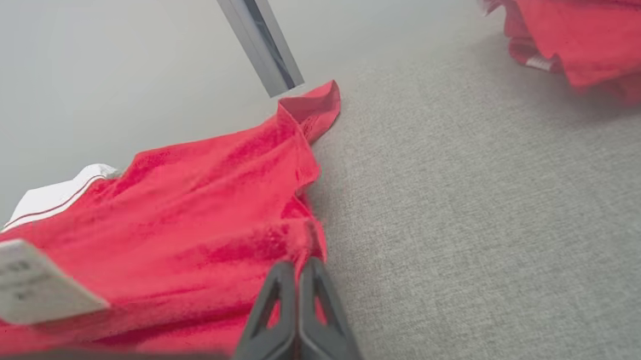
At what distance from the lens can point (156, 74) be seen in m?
0.741

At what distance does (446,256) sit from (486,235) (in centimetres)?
2.1

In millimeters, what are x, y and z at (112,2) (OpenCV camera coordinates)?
(-330, -278, 677)

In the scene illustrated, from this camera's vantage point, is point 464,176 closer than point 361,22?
Yes

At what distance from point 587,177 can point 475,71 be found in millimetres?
137

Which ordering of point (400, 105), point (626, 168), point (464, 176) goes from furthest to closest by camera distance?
point (400, 105) > point (464, 176) > point (626, 168)

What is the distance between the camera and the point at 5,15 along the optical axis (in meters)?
0.676

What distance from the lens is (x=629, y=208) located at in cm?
18.3

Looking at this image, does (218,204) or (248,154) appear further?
(248,154)

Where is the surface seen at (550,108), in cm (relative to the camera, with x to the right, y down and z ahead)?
(12.8, -3.9, 25.1)

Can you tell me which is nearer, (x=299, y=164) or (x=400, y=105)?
(x=299, y=164)

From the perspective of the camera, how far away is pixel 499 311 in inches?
6.63

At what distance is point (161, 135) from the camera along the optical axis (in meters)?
0.803

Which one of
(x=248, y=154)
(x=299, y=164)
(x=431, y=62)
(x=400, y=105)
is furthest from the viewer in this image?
(x=431, y=62)

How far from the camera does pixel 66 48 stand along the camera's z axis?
70.8 cm

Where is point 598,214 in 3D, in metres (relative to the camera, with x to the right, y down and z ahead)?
(0.118, 0.015, 0.185)

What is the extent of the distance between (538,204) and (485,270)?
4.3 cm

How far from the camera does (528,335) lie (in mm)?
158

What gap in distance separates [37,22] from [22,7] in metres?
0.028

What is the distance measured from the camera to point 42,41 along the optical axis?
0.700 metres

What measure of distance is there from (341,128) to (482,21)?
16.5 centimetres

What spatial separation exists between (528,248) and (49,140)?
0.875 m

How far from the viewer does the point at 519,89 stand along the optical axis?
27.7 cm
